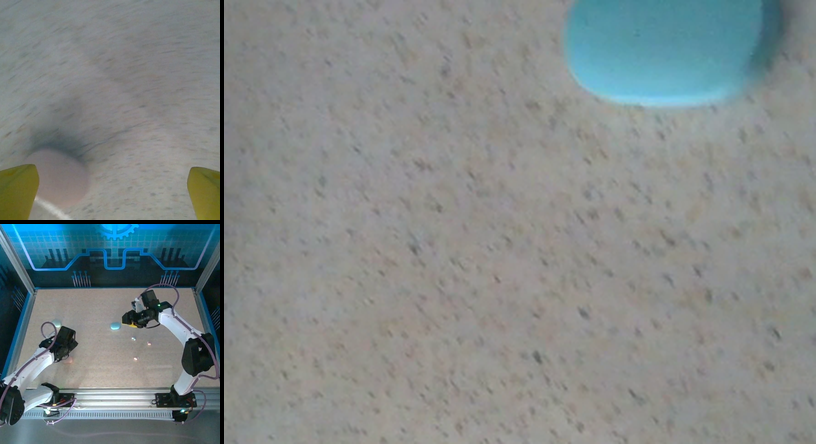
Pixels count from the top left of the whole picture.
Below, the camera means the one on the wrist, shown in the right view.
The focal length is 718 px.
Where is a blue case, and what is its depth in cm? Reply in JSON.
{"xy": [670, 30], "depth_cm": 19.8}
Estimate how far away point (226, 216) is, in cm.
39.3
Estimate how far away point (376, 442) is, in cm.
33.3
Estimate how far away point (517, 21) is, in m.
0.260
